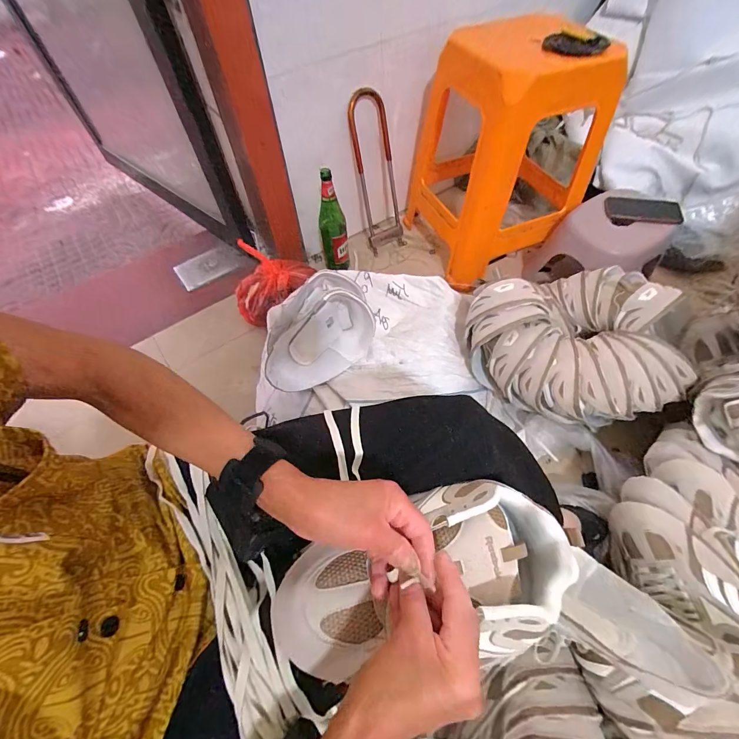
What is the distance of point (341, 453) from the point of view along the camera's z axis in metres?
0.351

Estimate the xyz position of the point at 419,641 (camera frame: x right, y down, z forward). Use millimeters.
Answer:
(31, 170, 218)

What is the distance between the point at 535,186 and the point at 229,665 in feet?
3.698

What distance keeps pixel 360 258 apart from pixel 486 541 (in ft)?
2.950

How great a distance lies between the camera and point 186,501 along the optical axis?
34.7 centimetres

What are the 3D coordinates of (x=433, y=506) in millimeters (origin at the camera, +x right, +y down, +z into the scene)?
(59, 126, 320)

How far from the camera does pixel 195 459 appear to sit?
0.276 metres

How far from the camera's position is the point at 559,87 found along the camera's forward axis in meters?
0.632

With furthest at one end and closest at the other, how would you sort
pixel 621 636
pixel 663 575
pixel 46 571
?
1. pixel 663 575
2. pixel 621 636
3. pixel 46 571

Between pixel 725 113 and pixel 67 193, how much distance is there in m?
2.000

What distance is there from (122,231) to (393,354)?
103.1 cm

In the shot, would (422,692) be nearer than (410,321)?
Yes

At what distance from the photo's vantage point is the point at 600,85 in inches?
25.29

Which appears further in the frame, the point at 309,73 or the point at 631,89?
the point at 631,89

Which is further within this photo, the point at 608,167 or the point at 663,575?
the point at 608,167

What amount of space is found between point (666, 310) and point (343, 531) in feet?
2.329

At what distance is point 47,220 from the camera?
1.175 m

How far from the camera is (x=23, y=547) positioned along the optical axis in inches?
7.54

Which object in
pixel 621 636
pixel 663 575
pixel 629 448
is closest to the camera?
pixel 621 636

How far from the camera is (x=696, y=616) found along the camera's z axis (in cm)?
47.0

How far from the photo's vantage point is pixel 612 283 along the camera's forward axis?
719mm

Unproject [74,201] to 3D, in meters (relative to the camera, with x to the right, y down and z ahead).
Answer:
(-1.020, -0.581, 1.206)

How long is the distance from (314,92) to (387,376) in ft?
2.184
